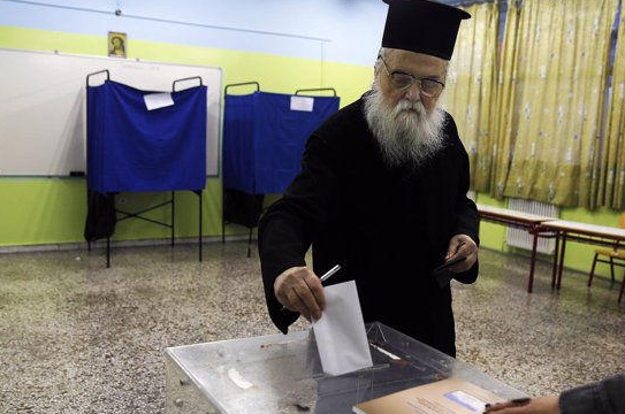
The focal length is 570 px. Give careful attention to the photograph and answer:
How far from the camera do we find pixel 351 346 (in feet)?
3.57

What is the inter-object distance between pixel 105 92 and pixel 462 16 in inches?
158

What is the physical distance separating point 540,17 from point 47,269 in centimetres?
538

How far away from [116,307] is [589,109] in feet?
15.2

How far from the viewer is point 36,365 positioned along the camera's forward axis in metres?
2.94

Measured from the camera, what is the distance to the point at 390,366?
1.11 metres

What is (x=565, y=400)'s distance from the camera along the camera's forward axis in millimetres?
789

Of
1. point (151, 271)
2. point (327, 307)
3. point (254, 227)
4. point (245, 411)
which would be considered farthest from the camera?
point (254, 227)

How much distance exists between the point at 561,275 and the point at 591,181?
112 centimetres

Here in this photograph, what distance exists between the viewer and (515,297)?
4677mm

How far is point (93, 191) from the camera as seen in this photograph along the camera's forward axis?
5.32m

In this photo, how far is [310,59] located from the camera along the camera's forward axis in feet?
22.6

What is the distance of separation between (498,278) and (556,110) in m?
1.88

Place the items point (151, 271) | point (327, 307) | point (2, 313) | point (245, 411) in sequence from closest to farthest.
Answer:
point (245, 411) < point (327, 307) < point (2, 313) < point (151, 271)

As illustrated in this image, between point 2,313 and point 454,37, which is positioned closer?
point 454,37

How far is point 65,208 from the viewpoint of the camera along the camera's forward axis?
18.7 feet

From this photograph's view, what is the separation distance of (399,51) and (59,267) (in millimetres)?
4457

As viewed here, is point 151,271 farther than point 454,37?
Yes

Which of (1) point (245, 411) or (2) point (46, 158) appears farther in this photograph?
(2) point (46, 158)

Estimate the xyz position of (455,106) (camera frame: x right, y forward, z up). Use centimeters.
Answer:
(175, 703, 123)

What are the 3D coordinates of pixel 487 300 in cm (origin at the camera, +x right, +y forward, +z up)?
(140, 455, -75)

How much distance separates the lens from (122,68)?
576 cm

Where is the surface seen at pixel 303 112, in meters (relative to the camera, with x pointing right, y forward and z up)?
(-0.09, 5.79, 0.96)
